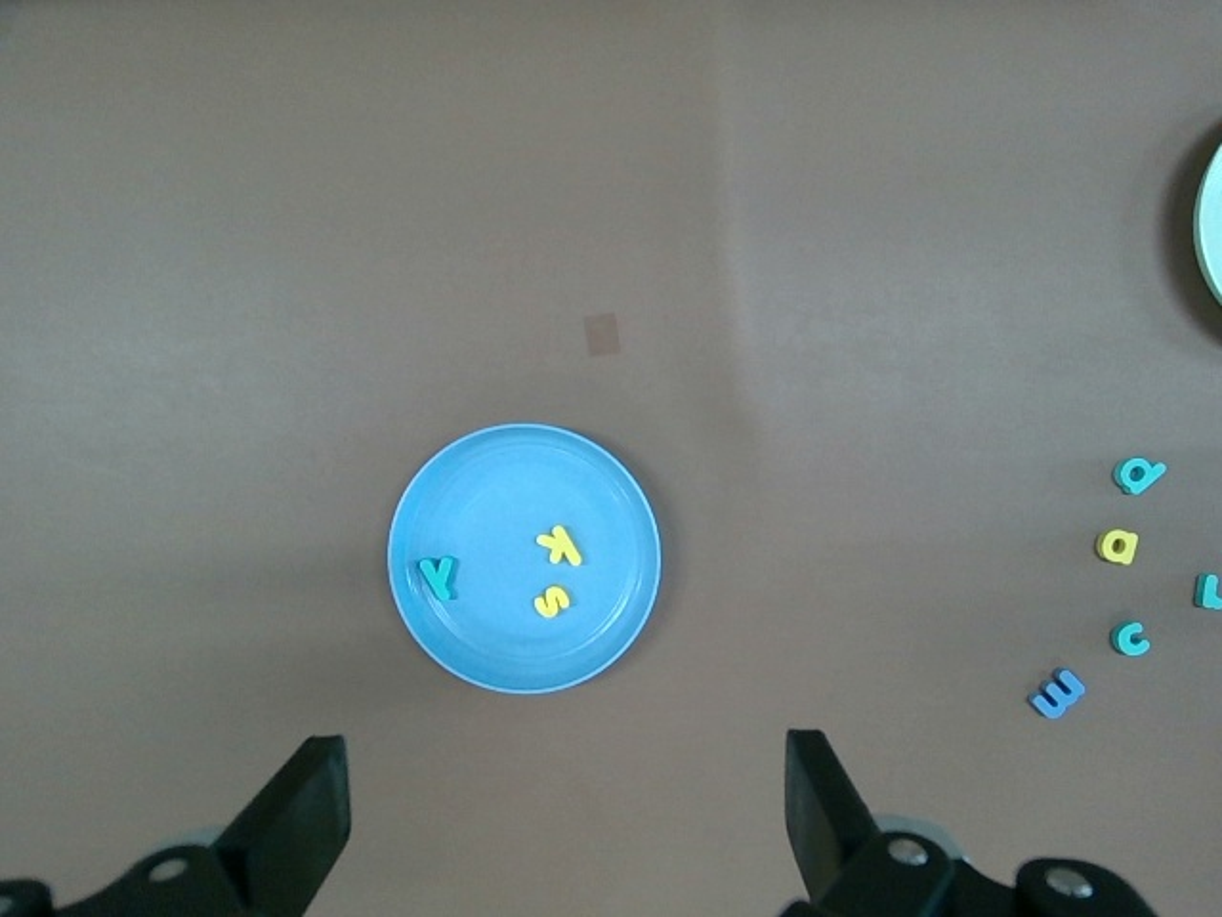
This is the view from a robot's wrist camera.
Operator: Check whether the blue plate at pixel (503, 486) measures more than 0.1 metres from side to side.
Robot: yes
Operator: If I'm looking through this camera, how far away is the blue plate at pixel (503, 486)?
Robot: Maybe 55.2 centimetres.
